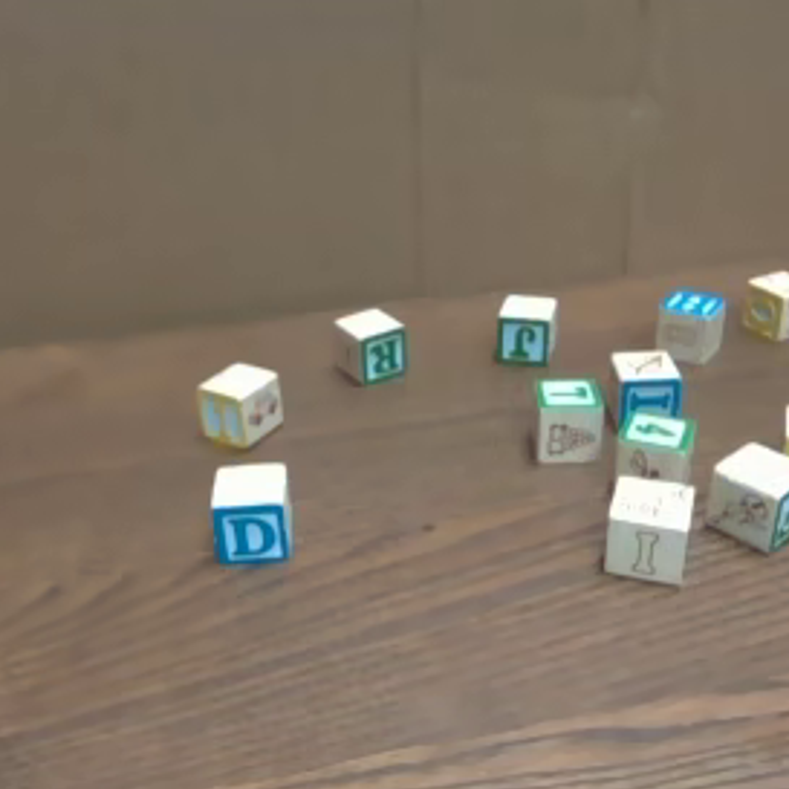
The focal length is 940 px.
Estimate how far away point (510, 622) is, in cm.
35.7
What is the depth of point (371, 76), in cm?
55.8
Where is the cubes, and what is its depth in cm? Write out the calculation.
Pixel: (651, 533)
Edge pixels: (641, 579), (655, 481)
Span in pixels = √((655 - 641)² + (579 - 481)²) = 99 px
True span ≈ 3.9 cm
Depth = focal length × true span / span in pixels = 940 × 3.9 / 99 = 37.0 cm
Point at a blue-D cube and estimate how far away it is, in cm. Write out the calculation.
Pixel: (249, 515)
Edge pixels: (251, 466), (251, 562)
Span in pixels = 562 - 466 = 96 px
True span ≈ 4.0 cm
Depth = focal length × true span / span in pixels = 940 × 4.0 / 96 = 39.2 cm
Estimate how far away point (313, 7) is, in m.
0.53
